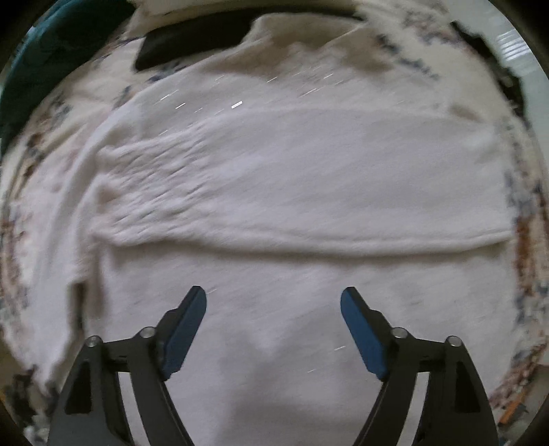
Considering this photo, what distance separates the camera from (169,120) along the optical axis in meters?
0.161

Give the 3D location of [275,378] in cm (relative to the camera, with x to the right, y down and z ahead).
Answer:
(0.2, 11.4, 13.8)

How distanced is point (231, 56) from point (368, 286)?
262 mm

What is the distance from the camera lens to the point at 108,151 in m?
0.152

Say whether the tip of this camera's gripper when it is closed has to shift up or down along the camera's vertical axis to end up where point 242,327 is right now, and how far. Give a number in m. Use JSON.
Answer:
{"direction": "down", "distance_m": 0.032}

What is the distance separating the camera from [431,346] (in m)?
0.057

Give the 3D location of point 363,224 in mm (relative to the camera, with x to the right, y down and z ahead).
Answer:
(69, -7, 148)

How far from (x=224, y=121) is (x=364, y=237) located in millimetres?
151

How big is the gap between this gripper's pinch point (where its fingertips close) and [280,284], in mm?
18

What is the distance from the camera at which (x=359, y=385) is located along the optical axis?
5.34 inches

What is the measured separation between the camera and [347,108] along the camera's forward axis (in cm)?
16.3

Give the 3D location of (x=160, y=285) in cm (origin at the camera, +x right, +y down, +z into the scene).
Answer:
(-9.1, 4.2, 15.0)

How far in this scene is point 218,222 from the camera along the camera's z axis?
15.1 centimetres

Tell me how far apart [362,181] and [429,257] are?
0.092 metres

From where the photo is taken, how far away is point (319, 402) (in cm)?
13.4

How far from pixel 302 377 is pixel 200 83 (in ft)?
0.941

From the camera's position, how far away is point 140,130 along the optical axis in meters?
0.158

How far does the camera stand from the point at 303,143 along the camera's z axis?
0.514 ft

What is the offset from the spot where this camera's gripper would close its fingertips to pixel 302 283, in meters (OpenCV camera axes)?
(0.020, -0.001, 0.018)

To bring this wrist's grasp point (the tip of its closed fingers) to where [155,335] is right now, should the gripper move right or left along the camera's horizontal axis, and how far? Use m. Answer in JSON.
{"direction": "left", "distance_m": 0.047}

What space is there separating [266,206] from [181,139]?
98 millimetres

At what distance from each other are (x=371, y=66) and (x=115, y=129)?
0.995 feet
